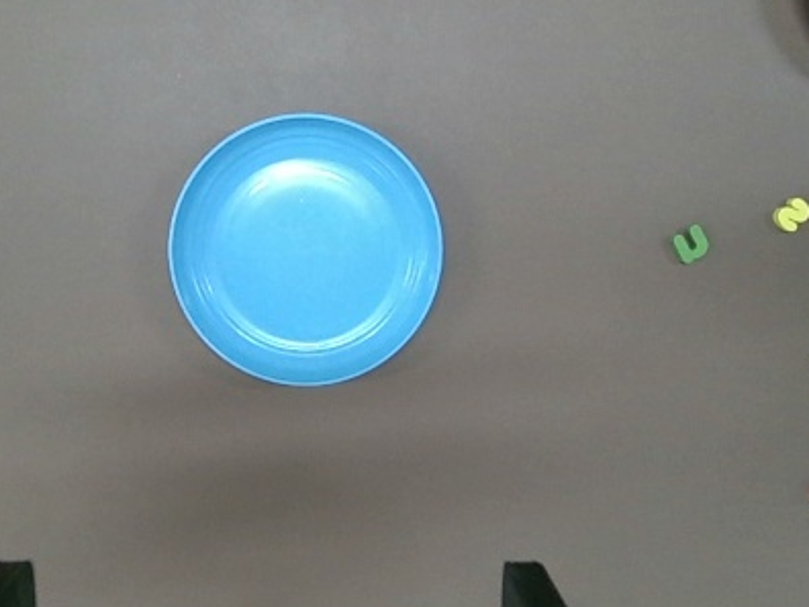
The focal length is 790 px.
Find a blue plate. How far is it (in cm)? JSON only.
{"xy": [307, 227], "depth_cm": 59.0}
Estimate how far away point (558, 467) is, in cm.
62.3
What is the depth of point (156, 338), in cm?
60.3
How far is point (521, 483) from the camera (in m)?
0.623
